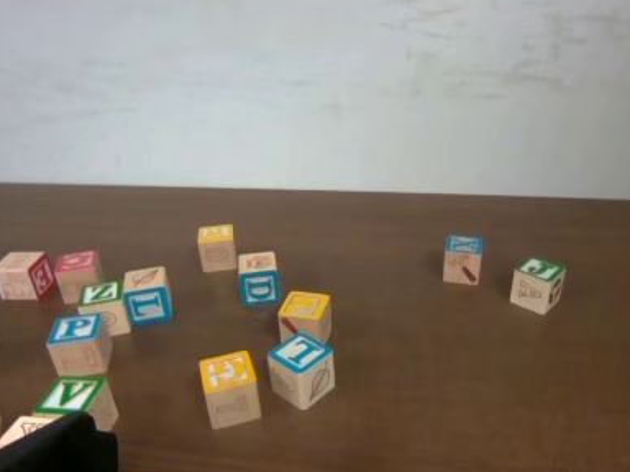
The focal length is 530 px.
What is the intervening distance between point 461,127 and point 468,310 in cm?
24.8

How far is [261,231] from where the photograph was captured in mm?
557

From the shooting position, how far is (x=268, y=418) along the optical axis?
0.332 metres

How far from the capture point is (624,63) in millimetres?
521

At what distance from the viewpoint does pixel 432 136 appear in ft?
1.947

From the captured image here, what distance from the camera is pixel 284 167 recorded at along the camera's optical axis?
642 millimetres

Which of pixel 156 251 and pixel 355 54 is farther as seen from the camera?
pixel 355 54

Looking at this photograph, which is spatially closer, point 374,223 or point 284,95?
point 374,223

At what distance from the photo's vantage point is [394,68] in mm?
566

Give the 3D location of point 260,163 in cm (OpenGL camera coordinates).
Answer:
(-6.4, 8.7, -64.5)

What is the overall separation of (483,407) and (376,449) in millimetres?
76

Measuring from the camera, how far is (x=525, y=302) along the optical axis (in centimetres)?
41.5

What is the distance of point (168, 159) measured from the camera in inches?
26.11

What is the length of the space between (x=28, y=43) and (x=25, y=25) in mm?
19

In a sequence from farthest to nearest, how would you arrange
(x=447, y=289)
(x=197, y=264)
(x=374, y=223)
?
1. (x=374, y=223)
2. (x=197, y=264)
3. (x=447, y=289)

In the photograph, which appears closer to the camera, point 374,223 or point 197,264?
point 197,264

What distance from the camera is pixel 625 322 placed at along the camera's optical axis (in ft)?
1.291

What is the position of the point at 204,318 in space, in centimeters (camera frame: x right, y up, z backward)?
(-8.7, -6.6, -43.0)

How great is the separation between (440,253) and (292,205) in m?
0.189

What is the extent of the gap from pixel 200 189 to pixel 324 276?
10.21 inches

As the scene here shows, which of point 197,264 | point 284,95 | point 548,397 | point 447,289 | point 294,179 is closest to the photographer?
point 548,397

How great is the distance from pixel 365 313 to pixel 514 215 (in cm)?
24.3

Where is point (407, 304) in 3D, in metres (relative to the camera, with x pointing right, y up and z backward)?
(0.076, -0.056, -0.430)
